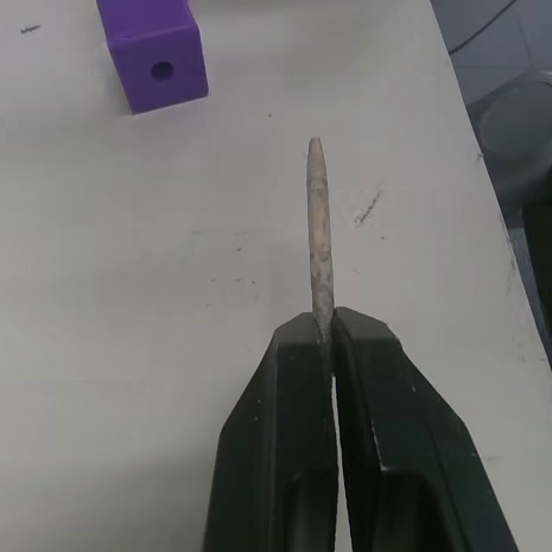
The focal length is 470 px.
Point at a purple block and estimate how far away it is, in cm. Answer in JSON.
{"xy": [153, 35], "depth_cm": 14.3}
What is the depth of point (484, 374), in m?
0.130
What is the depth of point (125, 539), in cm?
11.0
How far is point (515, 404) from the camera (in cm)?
12.6
